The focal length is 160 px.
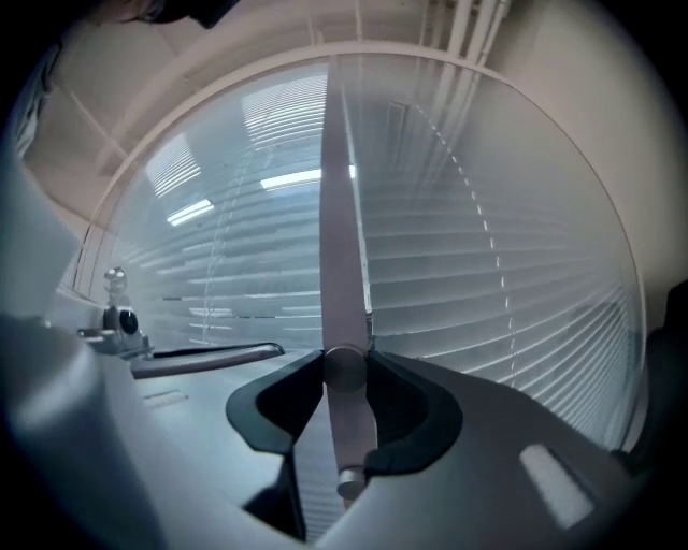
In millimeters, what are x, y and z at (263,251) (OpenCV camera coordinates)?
(-94, -22, 176)

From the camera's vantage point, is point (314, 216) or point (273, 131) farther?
point (273, 131)

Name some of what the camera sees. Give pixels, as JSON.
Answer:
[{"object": "wand", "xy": [335, 216]}]

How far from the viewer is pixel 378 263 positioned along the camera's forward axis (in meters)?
0.154

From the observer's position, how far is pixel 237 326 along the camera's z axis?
15.5 centimetres

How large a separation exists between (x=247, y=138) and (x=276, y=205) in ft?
0.767

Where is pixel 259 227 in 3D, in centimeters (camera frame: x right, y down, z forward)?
(-10.7, -5.5, 18.6)

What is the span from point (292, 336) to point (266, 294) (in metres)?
0.053

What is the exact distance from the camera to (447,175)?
17.8 cm

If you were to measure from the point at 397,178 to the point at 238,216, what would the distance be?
217 millimetres

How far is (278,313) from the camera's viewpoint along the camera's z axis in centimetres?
15.5

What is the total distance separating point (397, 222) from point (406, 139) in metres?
0.163

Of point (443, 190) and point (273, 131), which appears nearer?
point (443, 190)

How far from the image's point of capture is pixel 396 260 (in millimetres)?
153

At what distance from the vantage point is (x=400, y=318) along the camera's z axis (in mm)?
138

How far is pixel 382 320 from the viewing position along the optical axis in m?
0.139

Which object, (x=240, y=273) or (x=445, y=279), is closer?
(x=445, y=279)

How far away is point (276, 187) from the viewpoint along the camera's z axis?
202 mm
